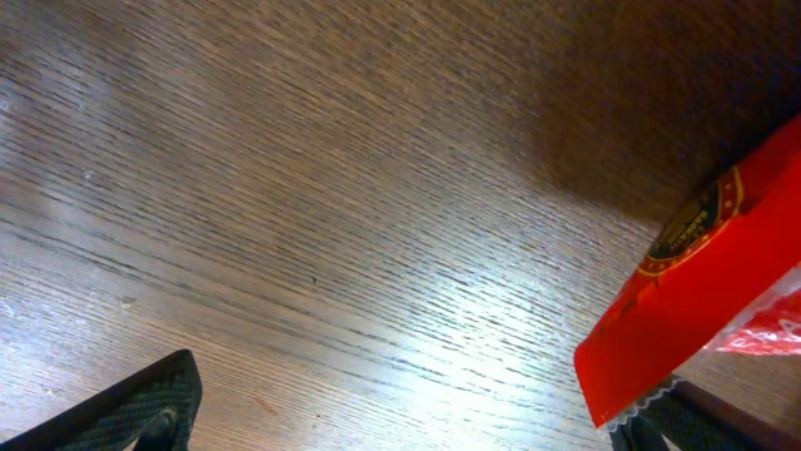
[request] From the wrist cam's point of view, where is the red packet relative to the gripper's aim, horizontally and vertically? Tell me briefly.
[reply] Roughly 5.7 cm right and 2.9 cm up.
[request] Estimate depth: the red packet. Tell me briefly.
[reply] About 7.3 cm.
